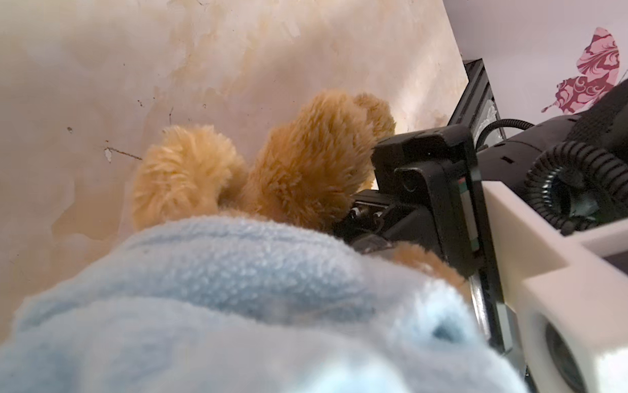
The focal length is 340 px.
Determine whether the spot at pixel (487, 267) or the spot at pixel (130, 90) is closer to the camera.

the spot at pixel (487, 267)

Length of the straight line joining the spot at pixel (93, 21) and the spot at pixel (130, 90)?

38 mm

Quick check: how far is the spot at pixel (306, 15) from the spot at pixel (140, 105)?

181 mm

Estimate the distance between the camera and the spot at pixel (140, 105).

210 mm

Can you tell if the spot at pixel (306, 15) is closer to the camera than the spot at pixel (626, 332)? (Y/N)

N

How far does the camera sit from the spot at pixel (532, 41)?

588 mm

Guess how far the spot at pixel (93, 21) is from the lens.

197 mm

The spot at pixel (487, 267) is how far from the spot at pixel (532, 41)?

599 mm

